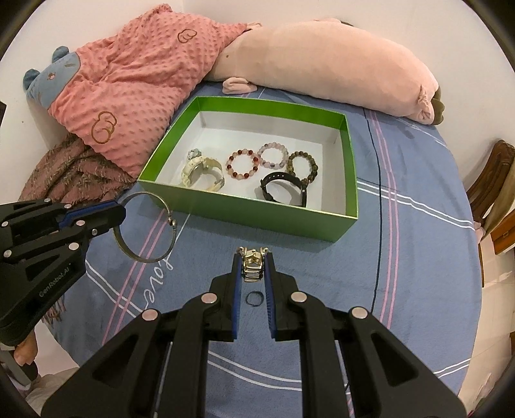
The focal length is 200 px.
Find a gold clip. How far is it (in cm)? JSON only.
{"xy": [253, 267], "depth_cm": 11.5}
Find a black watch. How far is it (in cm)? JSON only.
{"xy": [274, 176], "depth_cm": 29.6}
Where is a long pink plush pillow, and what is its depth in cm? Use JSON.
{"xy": [337, 61], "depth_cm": 32.7}
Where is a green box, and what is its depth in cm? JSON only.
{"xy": [219, 126], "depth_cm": 37.1}
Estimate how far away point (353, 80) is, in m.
0.340
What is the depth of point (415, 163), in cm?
33.3
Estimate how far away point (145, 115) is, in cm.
30.2
